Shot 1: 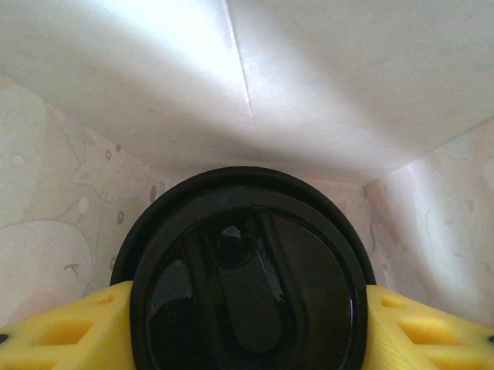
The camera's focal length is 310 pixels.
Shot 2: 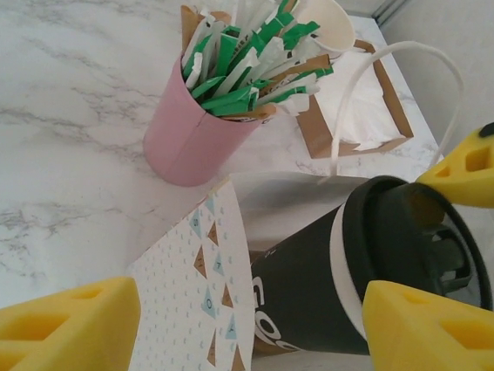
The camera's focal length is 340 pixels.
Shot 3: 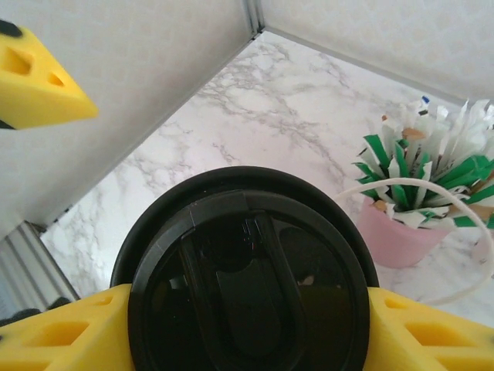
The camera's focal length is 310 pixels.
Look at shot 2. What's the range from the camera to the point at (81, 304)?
75 mm
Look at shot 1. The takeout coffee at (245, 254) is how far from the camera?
88 mm
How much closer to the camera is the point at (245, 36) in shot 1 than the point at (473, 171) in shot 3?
215 mm
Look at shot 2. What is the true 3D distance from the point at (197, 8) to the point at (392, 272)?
240 mm
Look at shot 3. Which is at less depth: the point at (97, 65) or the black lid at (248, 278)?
The black lid at (248, 278)
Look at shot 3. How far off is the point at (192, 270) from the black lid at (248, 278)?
16 mm
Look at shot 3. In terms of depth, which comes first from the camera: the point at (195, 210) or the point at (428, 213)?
The point at (195, 210)
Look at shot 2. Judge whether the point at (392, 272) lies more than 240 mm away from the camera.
No
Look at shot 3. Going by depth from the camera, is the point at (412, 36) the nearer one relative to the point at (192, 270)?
No
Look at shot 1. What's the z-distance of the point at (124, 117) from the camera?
89 mm
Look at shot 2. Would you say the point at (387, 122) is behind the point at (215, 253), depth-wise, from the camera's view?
Yes
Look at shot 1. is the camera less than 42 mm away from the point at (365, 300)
No
